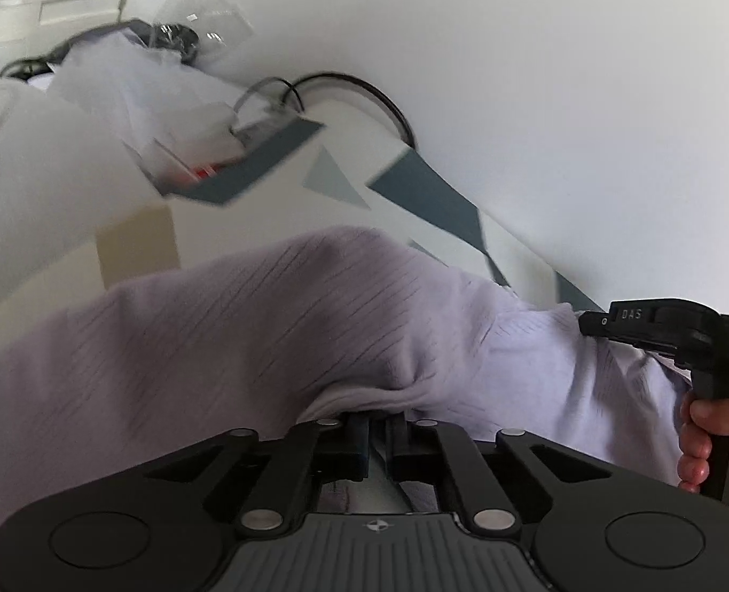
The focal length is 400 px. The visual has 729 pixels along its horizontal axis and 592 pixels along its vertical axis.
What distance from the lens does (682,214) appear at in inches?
10.94

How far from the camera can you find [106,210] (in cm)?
17.1

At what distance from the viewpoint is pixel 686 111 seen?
227 mm

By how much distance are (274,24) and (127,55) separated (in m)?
0.151

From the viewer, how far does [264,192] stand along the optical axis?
0.246 meters

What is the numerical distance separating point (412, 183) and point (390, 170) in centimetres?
2.1

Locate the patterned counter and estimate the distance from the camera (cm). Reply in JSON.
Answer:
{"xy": [134, 239], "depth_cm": 17.4}

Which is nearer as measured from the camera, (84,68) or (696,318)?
(696,318)

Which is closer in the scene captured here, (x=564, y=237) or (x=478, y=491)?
(x=478, y=491)

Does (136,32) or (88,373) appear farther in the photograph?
(136,32)

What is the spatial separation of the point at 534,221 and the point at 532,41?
172mm

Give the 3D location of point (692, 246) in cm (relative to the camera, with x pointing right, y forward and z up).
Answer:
(32.7, 28.7, 5.2)

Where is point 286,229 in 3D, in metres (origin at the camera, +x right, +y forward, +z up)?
(-0.047, 0.232, 0.041)

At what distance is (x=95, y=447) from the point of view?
0.104 meters

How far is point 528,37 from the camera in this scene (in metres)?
0.256

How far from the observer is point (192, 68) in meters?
0.336

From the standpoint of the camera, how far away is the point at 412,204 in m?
0.306

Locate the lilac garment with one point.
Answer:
(278,330)

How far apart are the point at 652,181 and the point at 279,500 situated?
38.1 cm
